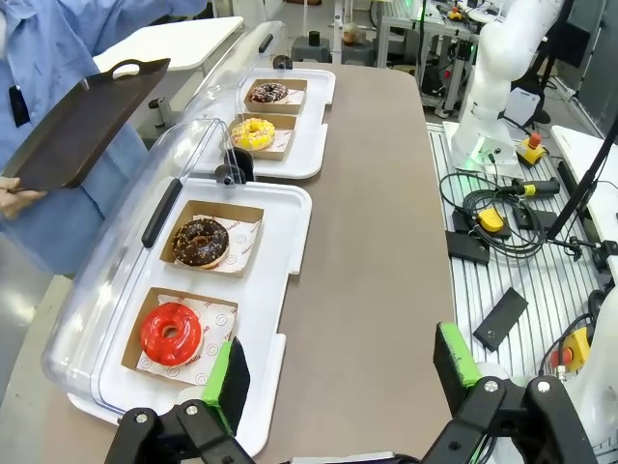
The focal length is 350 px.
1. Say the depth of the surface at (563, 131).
0.960 metres.
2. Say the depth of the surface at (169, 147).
0.454 metres.
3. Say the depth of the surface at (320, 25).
3.470 metres.
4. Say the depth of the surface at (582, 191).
0.541 metres.
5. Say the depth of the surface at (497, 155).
0.893 metres.
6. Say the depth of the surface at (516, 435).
0.083 metres.
